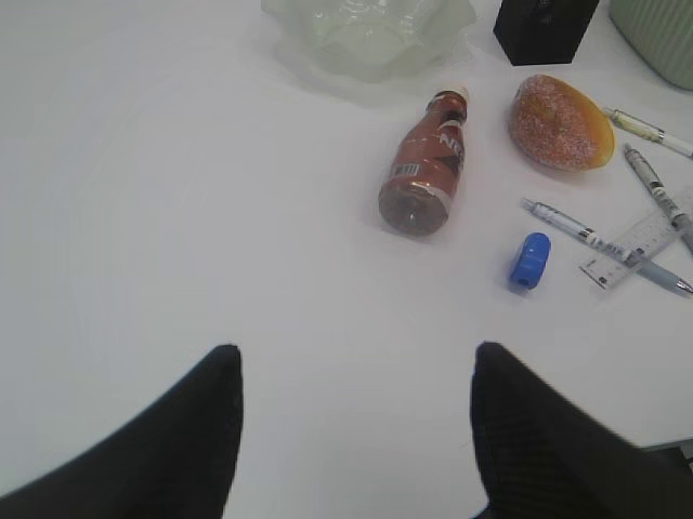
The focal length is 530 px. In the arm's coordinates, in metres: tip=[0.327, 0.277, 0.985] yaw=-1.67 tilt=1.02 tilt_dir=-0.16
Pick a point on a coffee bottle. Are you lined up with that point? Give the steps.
Coffee bottle: at (425, 164)
Where the gripper would land, going straight down: below the image
Error right in the image ≈ 0.073 m
Error up in the image ≈ 0.246 m
Image right, in the arm's axes = (cos(yaw), sin(yaw)) = (cos(-1.67), sin(-1.67)) = (-0.099, -0.995)
Image up, in the arm's axes = (-sin(yaw), cos(yaw)) = (0.995, -0.099)
Move = error right · image right + error up · image up = 0.073 · (-0.099, -0.995) + 0.246 · (0.995, -0.099) = (0.238, -0.097) m
New position = tip + move = (0.327, 0.277) + (0.238, -0.097) = (0.565, 0.180) m
Distance to move = √(0.238² + (-0.097)²) = 0.257 m
Lined up (within 0.02 m)? 0.257 ≥ 0.02, so no
